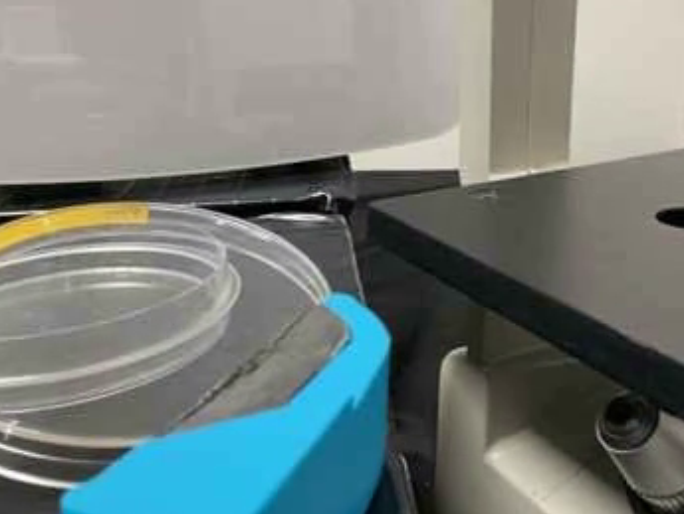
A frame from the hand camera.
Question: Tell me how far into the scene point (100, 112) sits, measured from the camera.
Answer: 38.6 cm

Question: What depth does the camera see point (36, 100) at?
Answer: 37.7 cm

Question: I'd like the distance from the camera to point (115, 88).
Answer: 38.3 cm

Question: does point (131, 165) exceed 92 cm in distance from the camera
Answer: no

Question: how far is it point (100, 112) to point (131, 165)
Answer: 2.8 cm

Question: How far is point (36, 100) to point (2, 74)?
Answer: 1.6 cm

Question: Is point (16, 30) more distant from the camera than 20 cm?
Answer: yes

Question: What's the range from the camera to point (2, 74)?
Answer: 37.0 cm

